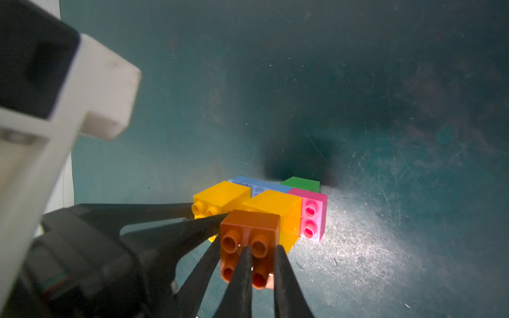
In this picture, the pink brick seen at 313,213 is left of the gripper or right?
Right.

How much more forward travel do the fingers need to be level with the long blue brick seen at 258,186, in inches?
~2.8 in.

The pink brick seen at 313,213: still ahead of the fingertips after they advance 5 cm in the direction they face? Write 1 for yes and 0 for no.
0

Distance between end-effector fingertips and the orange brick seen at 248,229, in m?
~0.017 m.

